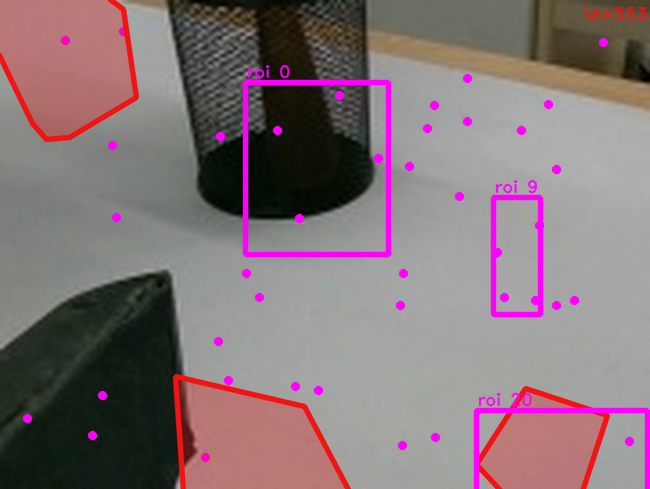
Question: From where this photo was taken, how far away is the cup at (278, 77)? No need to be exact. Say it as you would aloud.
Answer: thirteen inches

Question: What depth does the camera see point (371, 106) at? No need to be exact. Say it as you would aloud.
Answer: eighteen inches

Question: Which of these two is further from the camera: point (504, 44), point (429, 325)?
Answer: point (504, 44)

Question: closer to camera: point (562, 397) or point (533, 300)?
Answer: point (562, 397)

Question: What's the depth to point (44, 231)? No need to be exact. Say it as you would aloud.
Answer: fourteen inches

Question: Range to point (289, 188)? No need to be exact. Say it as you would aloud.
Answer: fourteen inches

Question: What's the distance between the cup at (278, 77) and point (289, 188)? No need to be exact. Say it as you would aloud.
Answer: two inches

